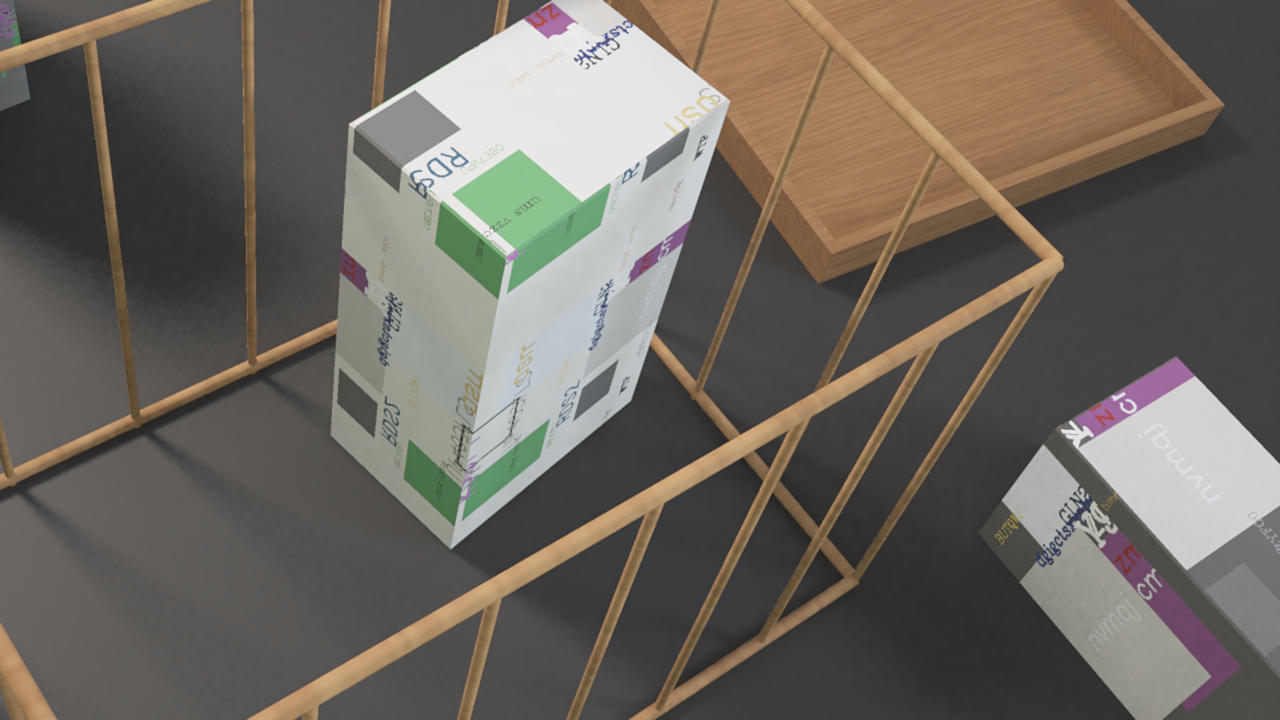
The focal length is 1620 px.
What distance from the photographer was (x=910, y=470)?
61.5 centimetres

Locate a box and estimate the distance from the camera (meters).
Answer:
[511, 255], 0.429 meters

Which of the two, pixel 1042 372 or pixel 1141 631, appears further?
pixel 1042 372

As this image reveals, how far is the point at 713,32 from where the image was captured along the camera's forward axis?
28.64 inches

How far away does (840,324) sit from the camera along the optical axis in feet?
2.130

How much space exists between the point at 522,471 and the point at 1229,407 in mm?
300

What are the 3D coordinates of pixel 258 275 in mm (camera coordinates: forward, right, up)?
(610, -144, 32)

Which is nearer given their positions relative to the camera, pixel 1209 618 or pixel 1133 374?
pixel 1209 618

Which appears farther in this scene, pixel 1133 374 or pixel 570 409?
pixel 1133 374

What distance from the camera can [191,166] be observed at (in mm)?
633

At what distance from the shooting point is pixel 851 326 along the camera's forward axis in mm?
514

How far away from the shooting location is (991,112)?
0.732 metres

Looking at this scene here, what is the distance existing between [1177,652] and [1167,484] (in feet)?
0.184

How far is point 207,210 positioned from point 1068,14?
0.420 meters

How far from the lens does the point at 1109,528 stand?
542 millimetres

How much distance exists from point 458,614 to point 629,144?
169mm

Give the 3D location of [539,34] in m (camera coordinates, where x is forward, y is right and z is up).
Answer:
(0.477, -0.030, 0.096)

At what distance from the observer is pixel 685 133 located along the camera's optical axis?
467 mm
